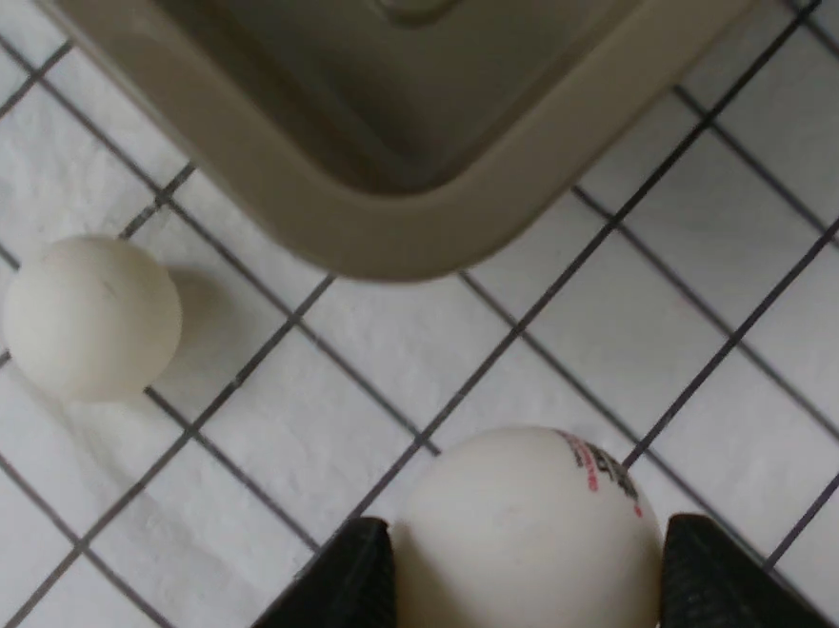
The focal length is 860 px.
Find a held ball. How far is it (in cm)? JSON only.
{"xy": [527, 561], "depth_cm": 10.8}
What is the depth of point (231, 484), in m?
0.243
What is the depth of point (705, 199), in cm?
25.5
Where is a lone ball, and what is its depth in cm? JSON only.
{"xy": [90, 317], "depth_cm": 20.4}
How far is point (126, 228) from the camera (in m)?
0.238
